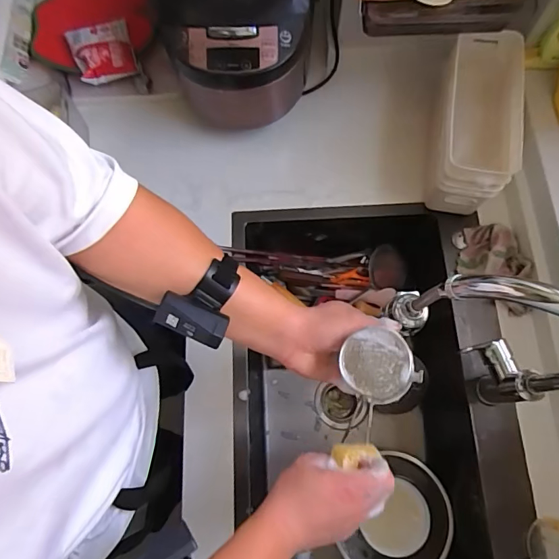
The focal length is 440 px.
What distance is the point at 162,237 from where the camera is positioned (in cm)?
43.3

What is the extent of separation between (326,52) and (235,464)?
2.545ft

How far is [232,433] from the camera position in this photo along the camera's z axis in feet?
2.303

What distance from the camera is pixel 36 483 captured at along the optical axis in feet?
1.071

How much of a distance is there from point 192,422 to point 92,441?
1.042 feet

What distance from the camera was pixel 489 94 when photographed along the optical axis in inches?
30.21

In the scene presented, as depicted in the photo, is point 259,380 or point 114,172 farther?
point 259,380

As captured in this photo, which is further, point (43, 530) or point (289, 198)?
point (289, 198)

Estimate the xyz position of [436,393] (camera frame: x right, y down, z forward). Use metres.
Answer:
(0.336, 0.245, 0.935)

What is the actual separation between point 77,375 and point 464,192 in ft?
2.049

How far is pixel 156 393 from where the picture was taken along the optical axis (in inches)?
24.91

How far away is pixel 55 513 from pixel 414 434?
29.49 inches

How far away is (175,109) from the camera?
0.881 m

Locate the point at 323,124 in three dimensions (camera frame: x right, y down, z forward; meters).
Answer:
(0.086, -0.305, 0.860)

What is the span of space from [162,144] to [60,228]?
50.2 cm

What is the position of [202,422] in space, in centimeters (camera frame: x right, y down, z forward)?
(-12.5, 23.1, 70.5)

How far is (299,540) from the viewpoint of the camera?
0.444 metres

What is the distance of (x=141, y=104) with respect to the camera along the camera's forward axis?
0.879m

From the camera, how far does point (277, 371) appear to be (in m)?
0.930

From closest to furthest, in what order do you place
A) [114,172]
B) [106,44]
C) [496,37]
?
[114,172]
[496,37]
[106,44]

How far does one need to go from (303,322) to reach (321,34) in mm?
622

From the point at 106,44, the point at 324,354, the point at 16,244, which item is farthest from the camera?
the point at 106,44

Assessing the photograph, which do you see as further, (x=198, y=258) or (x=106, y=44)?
(x=106, y=44)
